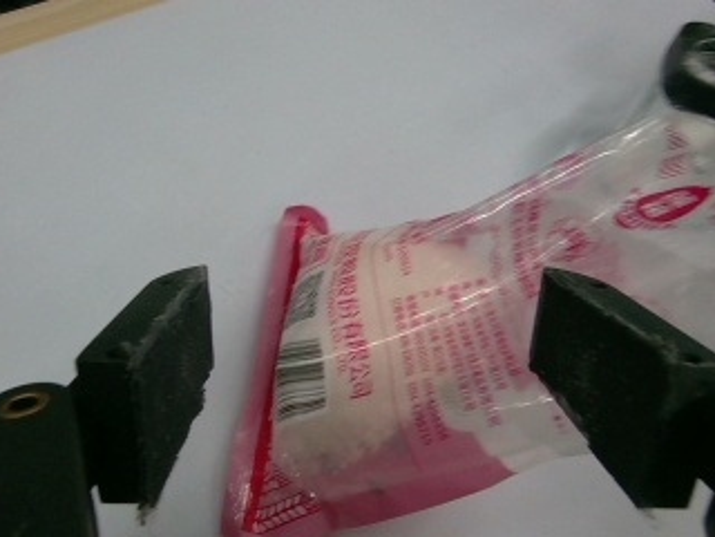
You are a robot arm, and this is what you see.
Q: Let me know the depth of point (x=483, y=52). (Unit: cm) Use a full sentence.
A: The distance between the lens and point (x=483, y=52) is 39.9 centimeters.
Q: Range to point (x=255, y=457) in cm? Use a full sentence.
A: The depth of point (x=255, y=457) is 18.1 centimeters.
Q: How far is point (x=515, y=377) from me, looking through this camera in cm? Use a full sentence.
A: Along the camera's viewing axis, point (x=515, y=377) is 15.4 centimeters out.
